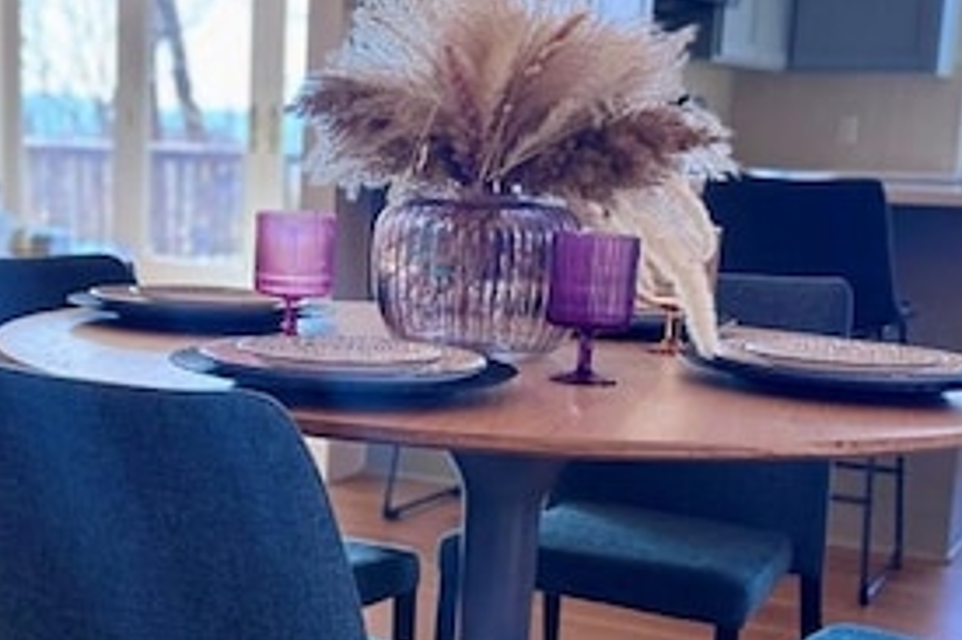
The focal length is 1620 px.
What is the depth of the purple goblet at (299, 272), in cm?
191.6
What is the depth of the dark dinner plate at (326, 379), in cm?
148.5
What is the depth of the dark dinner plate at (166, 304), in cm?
194.9
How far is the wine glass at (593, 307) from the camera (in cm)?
168.3
